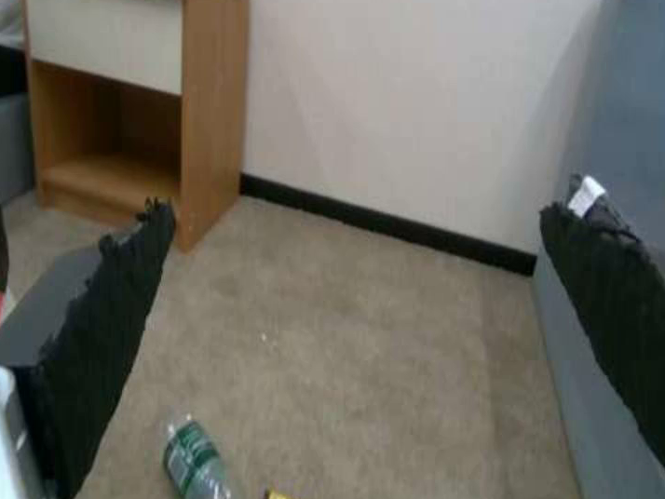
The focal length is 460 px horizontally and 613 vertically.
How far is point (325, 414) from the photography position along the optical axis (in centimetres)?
75.6

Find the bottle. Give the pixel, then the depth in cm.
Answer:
(194, 466), 57.3 cm

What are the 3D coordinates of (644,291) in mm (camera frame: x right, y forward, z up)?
(61, 90, -6)

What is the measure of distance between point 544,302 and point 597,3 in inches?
20.34

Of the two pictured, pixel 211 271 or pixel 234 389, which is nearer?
pixel 234 389

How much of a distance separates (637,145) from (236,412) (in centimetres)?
85.5

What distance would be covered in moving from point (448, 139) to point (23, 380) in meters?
1.166

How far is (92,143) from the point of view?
47.34 inches

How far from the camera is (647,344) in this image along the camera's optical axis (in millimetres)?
90

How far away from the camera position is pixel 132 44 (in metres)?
0.911

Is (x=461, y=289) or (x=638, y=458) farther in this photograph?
(x=461, y=289)

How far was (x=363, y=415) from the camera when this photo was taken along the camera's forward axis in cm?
76.6

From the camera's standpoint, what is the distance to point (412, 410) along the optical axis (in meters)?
0.794

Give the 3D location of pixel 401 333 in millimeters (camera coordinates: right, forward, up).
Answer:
(142, 948, -129)

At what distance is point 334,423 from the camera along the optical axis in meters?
0.746

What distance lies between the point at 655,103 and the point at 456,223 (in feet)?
1.562

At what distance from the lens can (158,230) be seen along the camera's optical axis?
0.114m
